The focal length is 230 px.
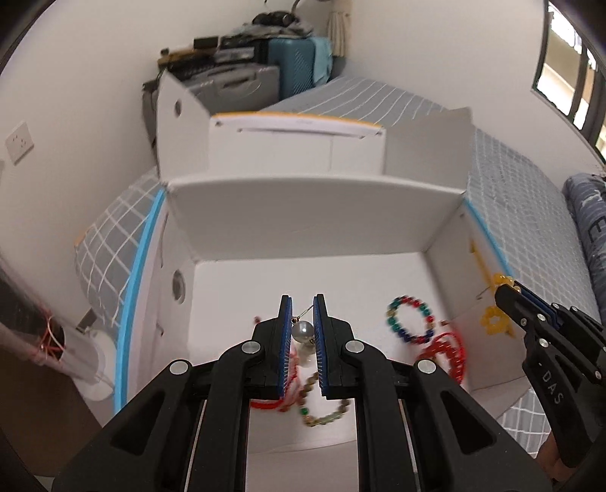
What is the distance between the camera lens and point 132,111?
502mm

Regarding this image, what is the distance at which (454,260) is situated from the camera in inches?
10.05

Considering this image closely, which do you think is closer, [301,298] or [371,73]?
[301,298]

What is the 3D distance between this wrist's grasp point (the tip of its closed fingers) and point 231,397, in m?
0.081

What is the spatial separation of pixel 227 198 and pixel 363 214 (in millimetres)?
140

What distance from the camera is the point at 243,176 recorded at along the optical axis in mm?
190

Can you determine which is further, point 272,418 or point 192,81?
point 192,81

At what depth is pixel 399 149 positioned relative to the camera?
14.86 inches

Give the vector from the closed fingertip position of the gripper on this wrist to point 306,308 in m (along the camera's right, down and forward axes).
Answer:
(0.006, 0.031, 0.120)

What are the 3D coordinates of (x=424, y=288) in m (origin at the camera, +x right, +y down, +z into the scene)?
(0.165, 0.053, 0.281)

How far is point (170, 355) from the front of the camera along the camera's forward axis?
0.531ft

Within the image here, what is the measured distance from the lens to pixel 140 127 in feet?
1.858

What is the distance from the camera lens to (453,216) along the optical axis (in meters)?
0.254

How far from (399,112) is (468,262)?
0.780 m

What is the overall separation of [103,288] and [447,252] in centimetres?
48.0

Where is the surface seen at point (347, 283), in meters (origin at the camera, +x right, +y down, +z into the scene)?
(0.056, 0.042, 0.276)

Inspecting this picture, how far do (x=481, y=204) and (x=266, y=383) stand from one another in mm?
638

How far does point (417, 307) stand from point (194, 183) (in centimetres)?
28.2

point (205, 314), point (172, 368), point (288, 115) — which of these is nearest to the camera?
point (172, 368)

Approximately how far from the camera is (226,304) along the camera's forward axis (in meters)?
0.243

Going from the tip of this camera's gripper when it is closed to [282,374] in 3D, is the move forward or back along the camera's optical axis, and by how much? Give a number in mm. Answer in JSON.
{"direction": "back", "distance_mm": 63}

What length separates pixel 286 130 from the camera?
1.251 ft

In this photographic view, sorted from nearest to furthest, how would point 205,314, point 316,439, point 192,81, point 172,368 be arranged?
point 172,368 < point 316,439 < point 205,314 < point 192,81

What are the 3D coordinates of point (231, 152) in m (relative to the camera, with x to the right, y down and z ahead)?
(-0.124, -0.172, 0.377)

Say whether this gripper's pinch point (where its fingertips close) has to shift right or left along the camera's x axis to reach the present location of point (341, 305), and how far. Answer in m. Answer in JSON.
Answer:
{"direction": "right", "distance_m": 0.045}

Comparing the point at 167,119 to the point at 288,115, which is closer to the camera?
the point at 167,119

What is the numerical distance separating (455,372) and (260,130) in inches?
18.71
